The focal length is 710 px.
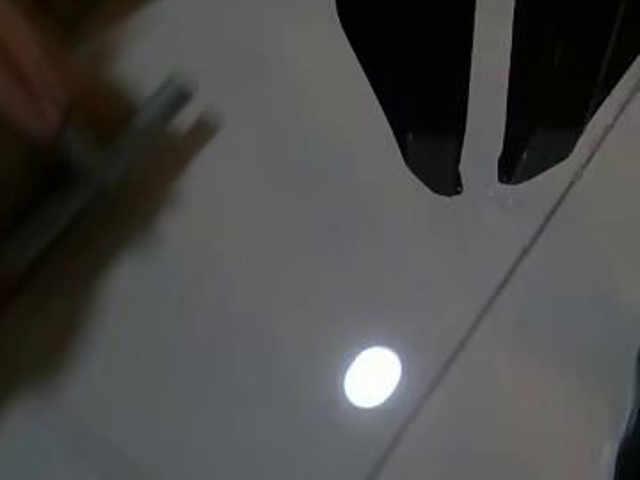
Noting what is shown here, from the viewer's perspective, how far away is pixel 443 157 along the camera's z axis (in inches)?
3.33

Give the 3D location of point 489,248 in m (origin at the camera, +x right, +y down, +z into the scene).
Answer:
(0.151, 0.007, 0.614)

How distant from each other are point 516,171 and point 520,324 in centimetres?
52.2

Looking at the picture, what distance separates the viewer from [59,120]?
0.545 meters

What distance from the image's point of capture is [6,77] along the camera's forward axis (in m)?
0.495

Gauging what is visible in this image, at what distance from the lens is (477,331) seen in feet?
1.932

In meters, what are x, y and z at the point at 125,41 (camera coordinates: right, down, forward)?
(-0.208, -0.214, 0.809)

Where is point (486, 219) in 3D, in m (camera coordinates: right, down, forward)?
(0.150, -0.019, 0.625)

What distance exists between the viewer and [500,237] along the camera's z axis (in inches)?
24.27

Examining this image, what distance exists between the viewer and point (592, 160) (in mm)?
624

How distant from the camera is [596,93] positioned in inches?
2.92

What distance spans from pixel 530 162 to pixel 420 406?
51.4 centimetres

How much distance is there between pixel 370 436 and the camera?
1.885ft

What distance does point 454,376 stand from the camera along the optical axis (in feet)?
1.897
